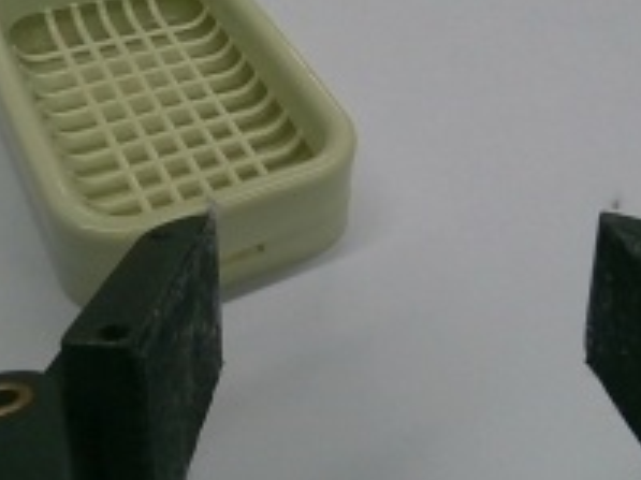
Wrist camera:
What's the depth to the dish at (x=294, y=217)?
18.7 cm
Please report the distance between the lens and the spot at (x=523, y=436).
17.5 cm
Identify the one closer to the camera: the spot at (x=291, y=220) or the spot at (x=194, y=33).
the spot at (x=291, y=220)
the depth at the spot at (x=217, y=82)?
22.6 cm
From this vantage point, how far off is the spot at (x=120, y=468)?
7.2 cm
